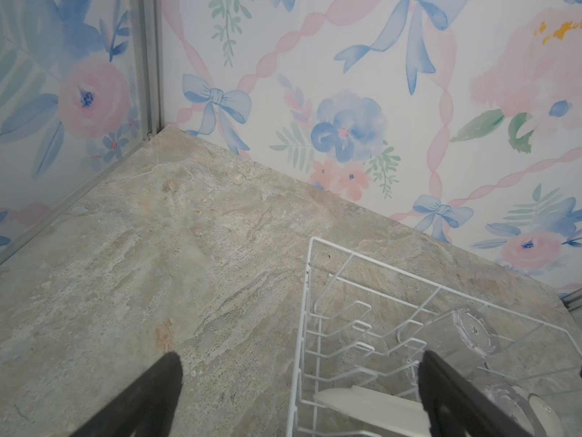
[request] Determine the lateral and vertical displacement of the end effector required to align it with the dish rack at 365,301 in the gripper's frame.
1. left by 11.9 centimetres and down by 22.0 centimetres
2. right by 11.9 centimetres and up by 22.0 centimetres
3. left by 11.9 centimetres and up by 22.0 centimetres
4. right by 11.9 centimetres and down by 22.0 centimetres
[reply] 4. right by 11.9 centimetres and down by 22.0 centimetres
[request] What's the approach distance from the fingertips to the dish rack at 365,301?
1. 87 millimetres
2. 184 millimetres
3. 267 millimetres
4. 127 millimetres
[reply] 3. 267 millimetres
